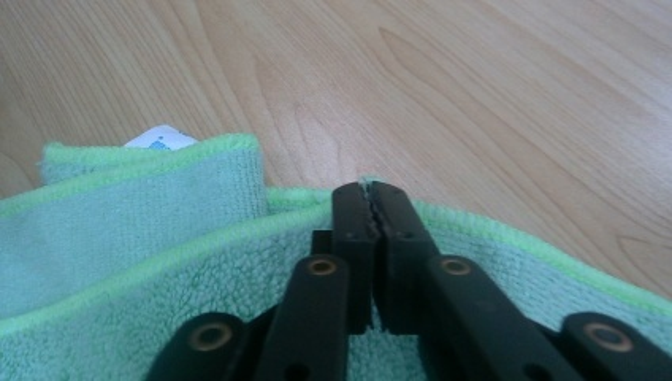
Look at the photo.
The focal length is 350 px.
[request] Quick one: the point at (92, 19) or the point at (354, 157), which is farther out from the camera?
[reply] The point at (92, 19).
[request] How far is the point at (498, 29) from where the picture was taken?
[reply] 15.6 cm.
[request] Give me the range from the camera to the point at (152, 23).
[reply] 17.1 cm.
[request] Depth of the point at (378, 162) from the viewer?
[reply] 13.4 cm.
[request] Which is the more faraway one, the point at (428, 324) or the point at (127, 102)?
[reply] The point at (127, 102).
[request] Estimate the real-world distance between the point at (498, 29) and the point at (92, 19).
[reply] 19.9 cm.
